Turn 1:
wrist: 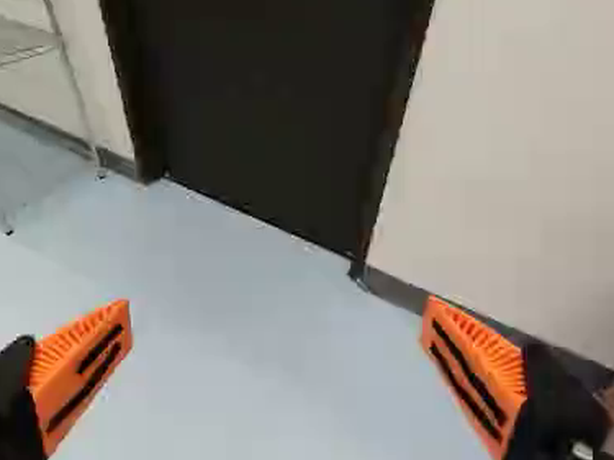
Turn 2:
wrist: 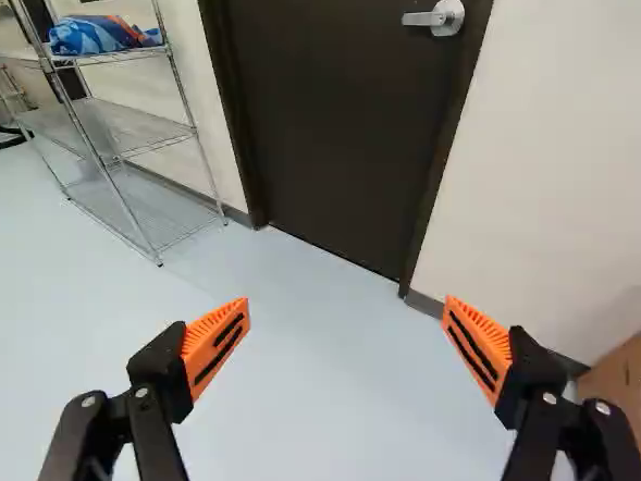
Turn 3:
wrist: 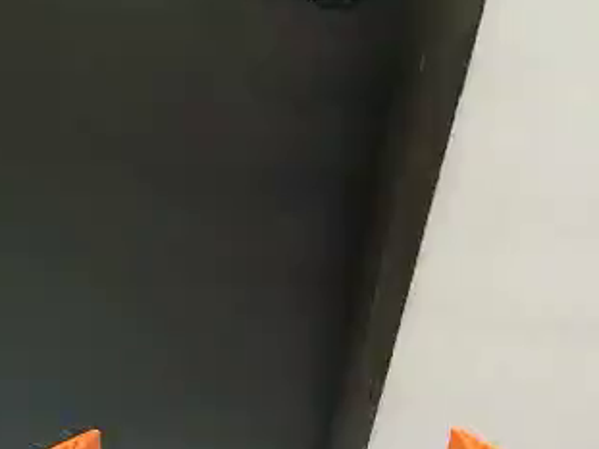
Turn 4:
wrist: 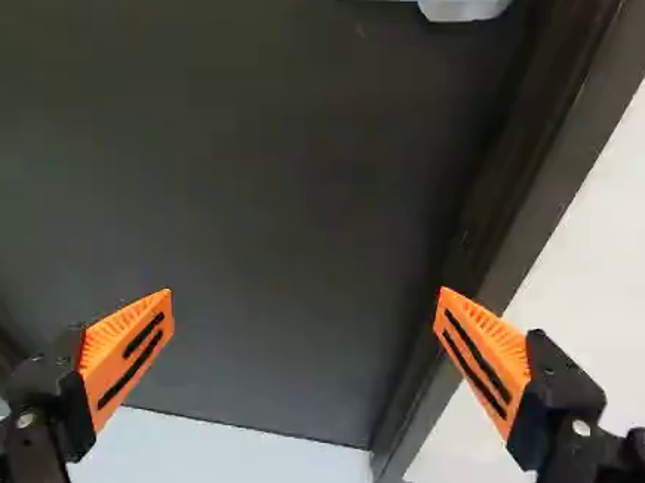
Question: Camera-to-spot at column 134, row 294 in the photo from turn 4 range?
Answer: about 24.2 inches

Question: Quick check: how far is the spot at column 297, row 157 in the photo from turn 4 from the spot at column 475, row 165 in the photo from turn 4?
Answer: about 7.6 inches

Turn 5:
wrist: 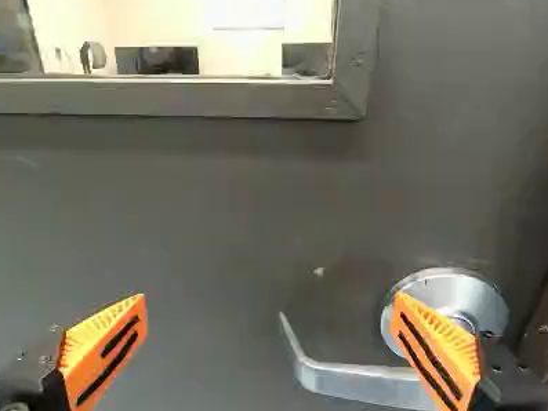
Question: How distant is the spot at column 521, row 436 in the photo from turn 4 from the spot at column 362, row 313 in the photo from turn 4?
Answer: about 17.7 inches

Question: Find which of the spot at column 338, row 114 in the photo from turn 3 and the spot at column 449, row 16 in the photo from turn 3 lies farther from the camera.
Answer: the spot at column 338, row 114 in the photo from turn 3

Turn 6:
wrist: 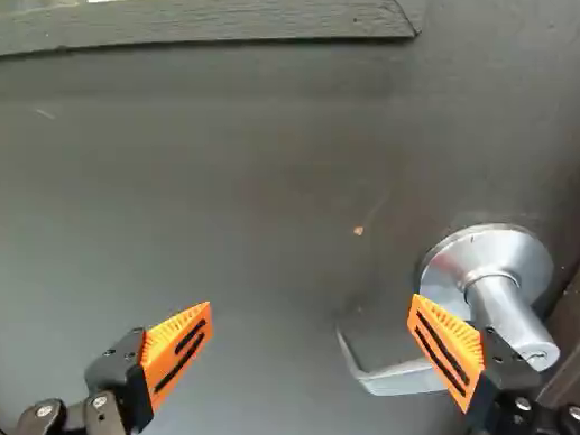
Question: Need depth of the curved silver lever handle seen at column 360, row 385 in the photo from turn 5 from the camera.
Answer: about 7.9 inches

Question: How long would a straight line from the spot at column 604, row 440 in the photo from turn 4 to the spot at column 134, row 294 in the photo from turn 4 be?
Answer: about 25.8 inches

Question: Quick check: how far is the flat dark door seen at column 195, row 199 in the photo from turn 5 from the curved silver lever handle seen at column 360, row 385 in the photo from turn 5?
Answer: about 6.4 inches

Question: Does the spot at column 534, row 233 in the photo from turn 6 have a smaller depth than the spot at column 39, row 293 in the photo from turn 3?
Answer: yes

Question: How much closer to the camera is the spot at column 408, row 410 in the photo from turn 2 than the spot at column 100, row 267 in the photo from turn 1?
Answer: 16.1 inches

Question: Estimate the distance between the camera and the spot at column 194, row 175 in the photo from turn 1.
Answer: about 60.0 inches

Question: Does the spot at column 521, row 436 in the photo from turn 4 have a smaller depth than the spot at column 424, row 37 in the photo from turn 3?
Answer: yes

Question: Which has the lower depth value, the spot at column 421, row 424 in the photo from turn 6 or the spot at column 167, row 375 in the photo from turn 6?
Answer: the spot at column 167, row 375 in the photo from turn 6

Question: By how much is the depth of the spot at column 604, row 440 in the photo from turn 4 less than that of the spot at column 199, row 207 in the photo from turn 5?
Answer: 4.6 inches

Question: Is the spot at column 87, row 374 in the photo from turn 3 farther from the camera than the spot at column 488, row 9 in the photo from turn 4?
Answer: yes

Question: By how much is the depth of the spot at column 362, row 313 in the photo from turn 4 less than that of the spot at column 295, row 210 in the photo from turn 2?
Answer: 33.1 inches

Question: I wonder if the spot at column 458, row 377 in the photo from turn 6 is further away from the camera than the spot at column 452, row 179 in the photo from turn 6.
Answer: no

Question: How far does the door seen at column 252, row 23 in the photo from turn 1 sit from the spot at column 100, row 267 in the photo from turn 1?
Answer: about 35.5 inches

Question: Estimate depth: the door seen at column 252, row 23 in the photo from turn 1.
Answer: about 39.7 inches

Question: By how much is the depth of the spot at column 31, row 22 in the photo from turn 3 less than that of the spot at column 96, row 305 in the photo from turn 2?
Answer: 28.5 inches

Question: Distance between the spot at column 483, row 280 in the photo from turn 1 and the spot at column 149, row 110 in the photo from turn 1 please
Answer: about 49.1 inches

